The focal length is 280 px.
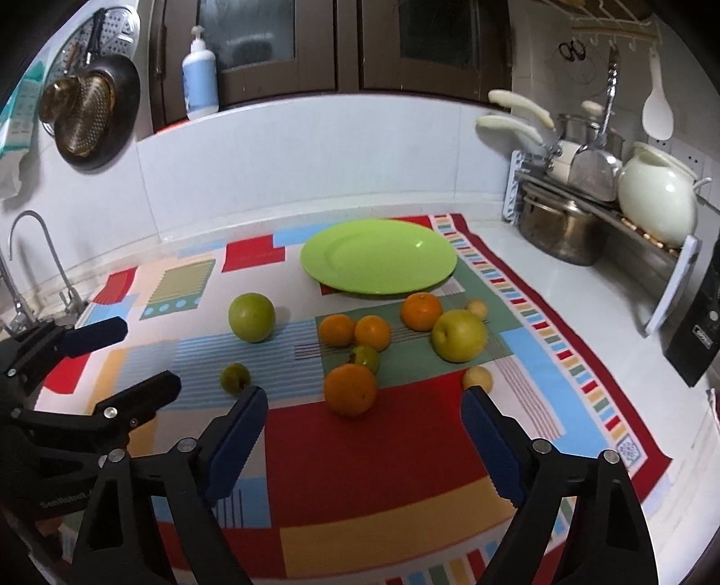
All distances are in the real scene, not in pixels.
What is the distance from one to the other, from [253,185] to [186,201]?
13.1 cm

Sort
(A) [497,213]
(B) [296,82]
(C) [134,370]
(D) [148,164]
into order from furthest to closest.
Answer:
(A) [497,213], (B) [296,82], (D) [148,164], (C) [134,370]

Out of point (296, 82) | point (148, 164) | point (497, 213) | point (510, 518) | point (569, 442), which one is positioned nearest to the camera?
point (510, 518)

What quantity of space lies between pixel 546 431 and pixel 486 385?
0.239 ft

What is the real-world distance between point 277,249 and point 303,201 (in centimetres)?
10.2

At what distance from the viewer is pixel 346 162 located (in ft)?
1.421

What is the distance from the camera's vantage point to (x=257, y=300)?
259mm

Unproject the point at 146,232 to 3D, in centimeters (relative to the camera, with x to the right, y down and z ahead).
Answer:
(-42.3, -14.8, 40.0)

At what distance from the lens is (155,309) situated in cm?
32.4

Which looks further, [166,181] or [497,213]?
[497,213]

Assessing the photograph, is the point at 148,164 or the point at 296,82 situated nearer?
the point at 148,164

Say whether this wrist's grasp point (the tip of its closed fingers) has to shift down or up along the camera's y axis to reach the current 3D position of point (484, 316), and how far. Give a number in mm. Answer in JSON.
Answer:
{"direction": "up", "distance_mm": 29}

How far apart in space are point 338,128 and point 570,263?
1.572ft

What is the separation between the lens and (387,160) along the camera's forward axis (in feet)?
1.460

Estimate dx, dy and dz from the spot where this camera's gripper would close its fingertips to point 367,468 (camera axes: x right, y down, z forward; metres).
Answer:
(0.001, 0.077, 0.046)

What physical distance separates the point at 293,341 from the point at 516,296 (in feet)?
0.932

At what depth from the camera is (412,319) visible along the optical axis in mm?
271

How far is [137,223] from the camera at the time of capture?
38.3 cm

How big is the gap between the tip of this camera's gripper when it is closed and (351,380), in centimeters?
6.9

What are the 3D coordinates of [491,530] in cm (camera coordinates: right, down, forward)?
(8.6, 14.9, 12.8)

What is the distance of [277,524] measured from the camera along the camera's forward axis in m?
0.138

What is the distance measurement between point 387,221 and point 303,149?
0.194 meters

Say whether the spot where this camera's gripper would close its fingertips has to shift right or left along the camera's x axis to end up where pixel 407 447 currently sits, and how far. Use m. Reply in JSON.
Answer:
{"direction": "right", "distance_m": 0.031}

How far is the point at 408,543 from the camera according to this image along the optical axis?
0.422 ft

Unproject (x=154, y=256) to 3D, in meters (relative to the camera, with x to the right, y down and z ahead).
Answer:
(-0.406, -0.103, 0.419)

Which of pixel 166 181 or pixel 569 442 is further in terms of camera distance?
pixel 166 181

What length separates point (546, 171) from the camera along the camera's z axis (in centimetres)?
40.6
